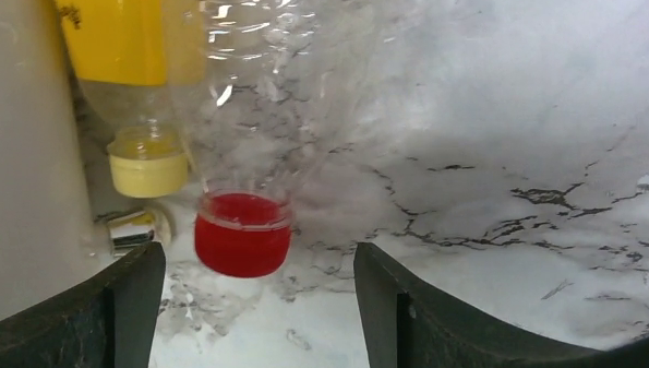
### Can you tell if the spot at (290, 336) is more than 0.087 meters away from the camera?
Yep

### How far back from the lens is the spot at (59, 110) (metres)?
0.166 meters

### Is the spot at (461, 331) nearer to the point the photo was taken from than the spot at (251, 96)?
Yep

### What distance separates the spot at (483, 103) from the camera (metres)?
0.146 meters

### Does the gap between the lens and the spot at (400, 198) exceed 0.096 meters?
Yep

### Checking: how far is the spot at (348, 133) from my camera right now (metres)?
0.168 meters

